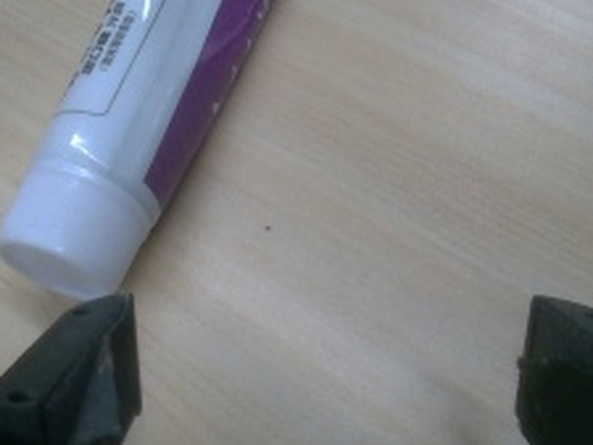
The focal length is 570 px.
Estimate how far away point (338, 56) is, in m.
0.165
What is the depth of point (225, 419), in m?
0.125
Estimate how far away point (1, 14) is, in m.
0.179
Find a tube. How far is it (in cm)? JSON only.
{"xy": [180, 19], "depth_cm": 13.9}
